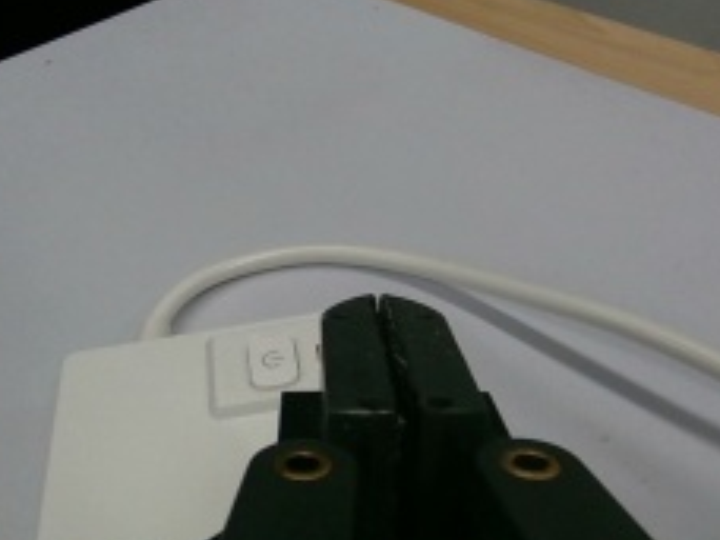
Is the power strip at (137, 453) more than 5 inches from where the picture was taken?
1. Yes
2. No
1
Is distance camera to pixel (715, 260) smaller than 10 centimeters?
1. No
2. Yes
1
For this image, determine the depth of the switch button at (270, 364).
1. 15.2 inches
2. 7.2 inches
2
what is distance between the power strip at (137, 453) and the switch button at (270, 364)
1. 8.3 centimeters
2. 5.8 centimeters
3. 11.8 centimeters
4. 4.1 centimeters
4
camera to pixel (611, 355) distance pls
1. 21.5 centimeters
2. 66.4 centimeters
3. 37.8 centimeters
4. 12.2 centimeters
1
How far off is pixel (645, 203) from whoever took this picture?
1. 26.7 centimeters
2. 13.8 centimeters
1
